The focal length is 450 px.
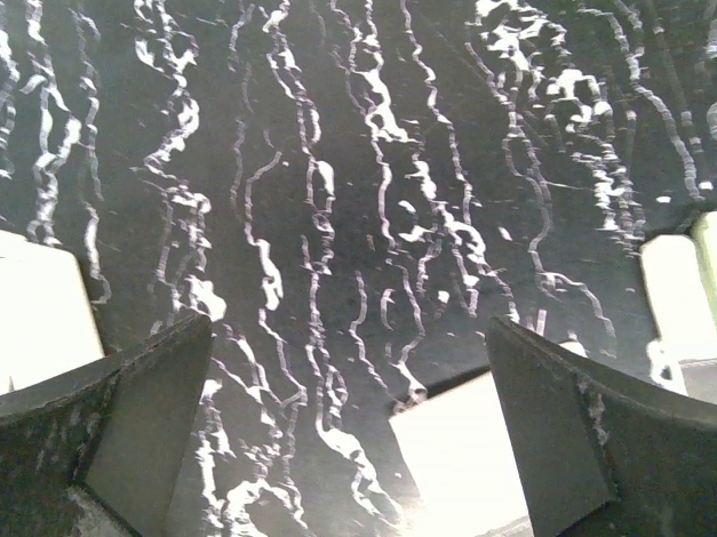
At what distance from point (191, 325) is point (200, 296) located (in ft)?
0.700

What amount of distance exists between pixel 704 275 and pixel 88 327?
1.385 feet

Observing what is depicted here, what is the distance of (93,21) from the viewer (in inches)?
15.05

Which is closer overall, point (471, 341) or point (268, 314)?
point (471, 341)

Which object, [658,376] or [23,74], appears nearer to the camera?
[658,376]

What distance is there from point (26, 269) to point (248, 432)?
7.42 inches

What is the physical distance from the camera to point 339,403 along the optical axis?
0.310 meters

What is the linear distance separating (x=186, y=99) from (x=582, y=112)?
29.8cm

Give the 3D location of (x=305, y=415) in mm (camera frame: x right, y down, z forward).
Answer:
(-37, 103, 312)

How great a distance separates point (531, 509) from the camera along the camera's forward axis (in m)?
0.114

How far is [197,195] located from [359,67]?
0.519 ft

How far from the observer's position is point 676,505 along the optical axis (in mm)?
65

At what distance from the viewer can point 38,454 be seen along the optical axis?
0.068 metres

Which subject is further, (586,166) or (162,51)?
(162,51)

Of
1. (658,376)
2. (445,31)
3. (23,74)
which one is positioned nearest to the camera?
(658,376)

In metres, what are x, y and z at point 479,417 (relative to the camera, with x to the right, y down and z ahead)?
(0.077, 0.095, 0.286)

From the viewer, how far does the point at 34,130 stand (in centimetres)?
37.8

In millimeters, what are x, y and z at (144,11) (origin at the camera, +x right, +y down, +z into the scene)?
(-182, -219, 375)

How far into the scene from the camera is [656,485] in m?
0.067

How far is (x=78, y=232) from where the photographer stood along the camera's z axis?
1.177ft

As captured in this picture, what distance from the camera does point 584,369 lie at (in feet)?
0.317

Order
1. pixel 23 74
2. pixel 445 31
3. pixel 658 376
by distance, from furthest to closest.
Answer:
pixel 23 74 → pixel 445 31 → pixel 658 376

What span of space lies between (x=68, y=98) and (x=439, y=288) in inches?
13.81
